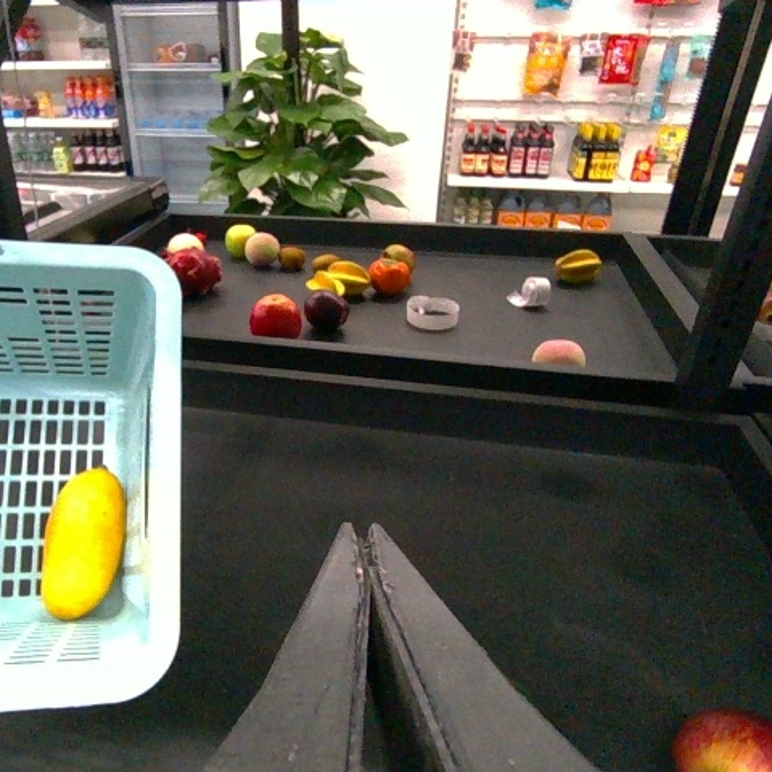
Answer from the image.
### Would you say the mango at (86, 534) is wider than 110 millimetres?
(a) No
(b) Yes
(a) No

### What is the longest measurement of the mango at (86, 534)?
(a) 245 millimetres
(b) 503 millimetres
(c) 119 millimetres
(c) 119 millimetres

### The red fruit at (275, 317) or the mango at (86, 534): which one is farther away from the camera?
(a) the red fruit
(b) the mango
(a) the red fruit

